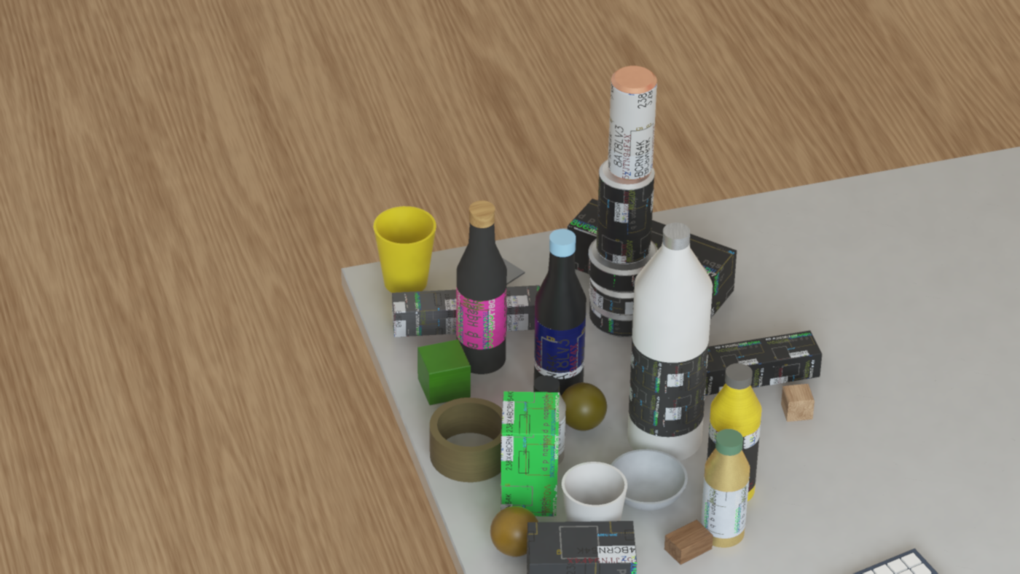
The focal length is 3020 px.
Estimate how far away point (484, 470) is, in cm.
348.8
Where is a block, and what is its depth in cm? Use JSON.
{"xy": [797, 402], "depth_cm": 356.2}
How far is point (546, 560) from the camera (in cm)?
329.2
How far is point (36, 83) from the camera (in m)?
5.692
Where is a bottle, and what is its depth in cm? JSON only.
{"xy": [726, 490], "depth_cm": 336.0}
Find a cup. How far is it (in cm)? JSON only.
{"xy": [594, 492], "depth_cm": 340.4}
